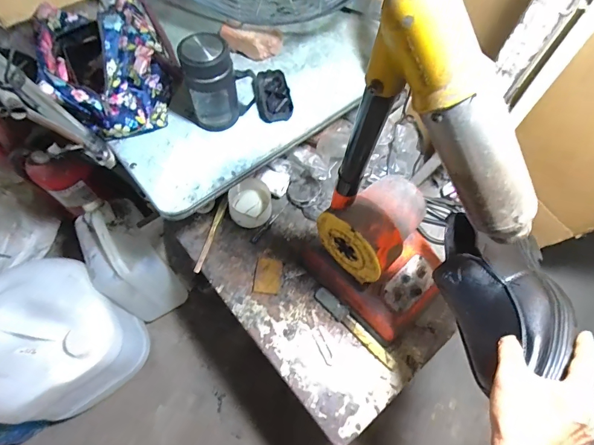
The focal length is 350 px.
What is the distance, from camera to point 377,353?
62.9cm

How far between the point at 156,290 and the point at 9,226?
46.0 centimetres

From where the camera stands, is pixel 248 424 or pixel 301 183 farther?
pixel 248 424

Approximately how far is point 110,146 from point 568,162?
83.7 cm

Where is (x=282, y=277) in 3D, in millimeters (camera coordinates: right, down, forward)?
(-28, 109, 695)

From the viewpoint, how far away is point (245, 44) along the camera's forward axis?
676mm

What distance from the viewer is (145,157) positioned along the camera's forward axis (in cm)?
59.3

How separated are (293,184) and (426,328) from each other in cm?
39.6

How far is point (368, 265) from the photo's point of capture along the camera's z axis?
528mm

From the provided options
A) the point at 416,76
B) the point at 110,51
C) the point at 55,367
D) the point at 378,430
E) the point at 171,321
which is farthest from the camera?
the point at 171,321

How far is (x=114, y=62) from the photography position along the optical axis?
537 mm

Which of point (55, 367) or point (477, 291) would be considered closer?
point (477, 291)

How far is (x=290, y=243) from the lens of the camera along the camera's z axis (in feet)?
2.411

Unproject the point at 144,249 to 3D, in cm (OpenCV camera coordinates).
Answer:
(-33.9, 6.0, 78.2)

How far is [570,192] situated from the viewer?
0.692 meters

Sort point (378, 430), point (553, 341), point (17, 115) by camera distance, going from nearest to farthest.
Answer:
point (553, 341) → point (17, 115) → point (378, 430)

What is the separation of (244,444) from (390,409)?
1.276 feet

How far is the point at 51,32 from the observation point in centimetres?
56.4

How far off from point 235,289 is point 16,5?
613 mm

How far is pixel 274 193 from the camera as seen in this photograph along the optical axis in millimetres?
744

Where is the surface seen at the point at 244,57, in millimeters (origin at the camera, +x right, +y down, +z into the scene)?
(-104, -329, 701)

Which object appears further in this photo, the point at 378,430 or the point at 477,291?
the point at 378,430

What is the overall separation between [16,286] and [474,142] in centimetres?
87.2
